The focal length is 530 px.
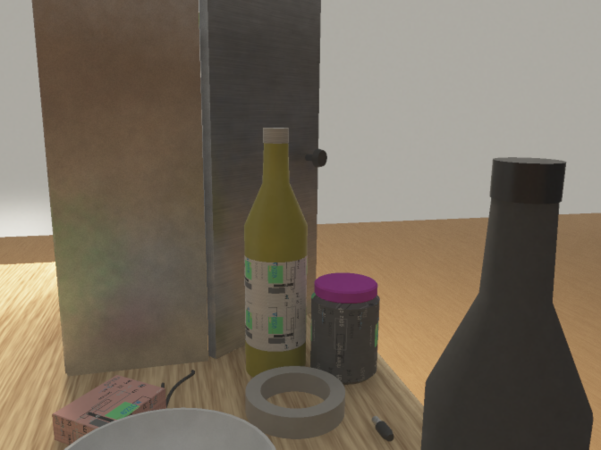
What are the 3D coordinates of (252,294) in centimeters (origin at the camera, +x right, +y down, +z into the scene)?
(-5.7, 8.2, 63.2)

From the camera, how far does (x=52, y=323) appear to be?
0.809m

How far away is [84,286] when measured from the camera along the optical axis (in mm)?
634

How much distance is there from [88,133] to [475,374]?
0.510 metres

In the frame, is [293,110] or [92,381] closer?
[92,381]

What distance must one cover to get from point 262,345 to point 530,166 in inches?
18.41

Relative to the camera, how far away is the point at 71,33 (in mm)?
576

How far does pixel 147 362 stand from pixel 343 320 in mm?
259

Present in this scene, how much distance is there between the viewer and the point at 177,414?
492mm

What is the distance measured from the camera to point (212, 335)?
27.26 inches

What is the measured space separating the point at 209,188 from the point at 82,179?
145mm

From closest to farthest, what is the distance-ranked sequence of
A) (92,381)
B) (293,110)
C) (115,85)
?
1. (115,85)
2. (92,381)
3. (293,110)

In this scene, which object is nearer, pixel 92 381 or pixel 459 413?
pixel 459 413

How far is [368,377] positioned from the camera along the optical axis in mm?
645

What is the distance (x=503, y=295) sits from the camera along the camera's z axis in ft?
0.783

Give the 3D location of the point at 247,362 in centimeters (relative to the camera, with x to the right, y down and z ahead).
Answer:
(-6.6, 17.2, 66.4)

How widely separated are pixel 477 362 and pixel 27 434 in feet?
1.588

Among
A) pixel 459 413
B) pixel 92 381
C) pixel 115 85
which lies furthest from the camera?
pixel 92 381

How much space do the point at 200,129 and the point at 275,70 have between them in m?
0.150

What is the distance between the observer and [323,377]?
609 millimetres

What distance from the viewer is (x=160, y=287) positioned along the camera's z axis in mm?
659

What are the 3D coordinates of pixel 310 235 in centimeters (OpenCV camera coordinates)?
(1.6, 1.6, 83.1)

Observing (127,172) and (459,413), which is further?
(127,172)
